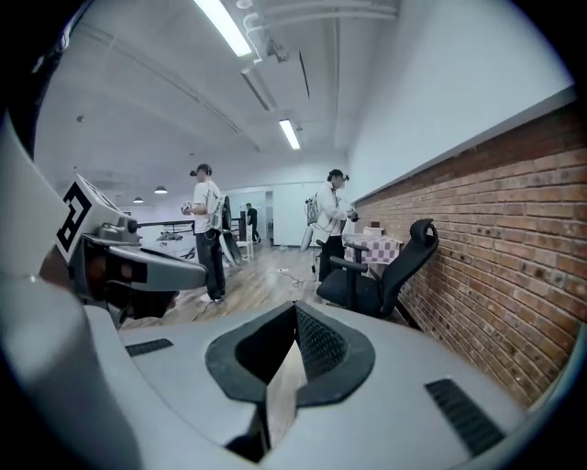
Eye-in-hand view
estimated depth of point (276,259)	3.38 m.
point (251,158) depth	4.29 m.
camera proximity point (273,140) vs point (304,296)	Point (304,296).
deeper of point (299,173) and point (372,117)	Point (299,173).
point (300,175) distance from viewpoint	4.18 m.
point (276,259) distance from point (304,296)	1.77 m.
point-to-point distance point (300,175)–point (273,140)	1.36 m.
